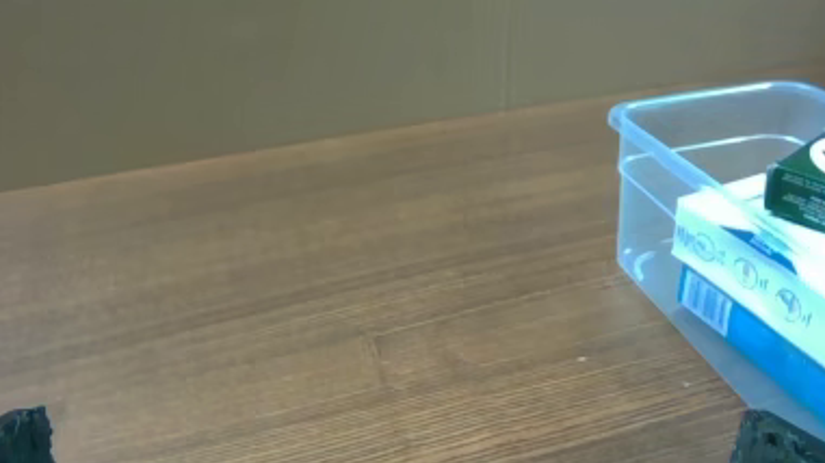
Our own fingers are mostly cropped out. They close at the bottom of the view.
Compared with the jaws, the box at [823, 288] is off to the right.
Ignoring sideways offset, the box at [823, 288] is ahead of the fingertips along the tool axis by 17.0 cm.
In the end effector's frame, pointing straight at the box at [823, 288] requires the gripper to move down.
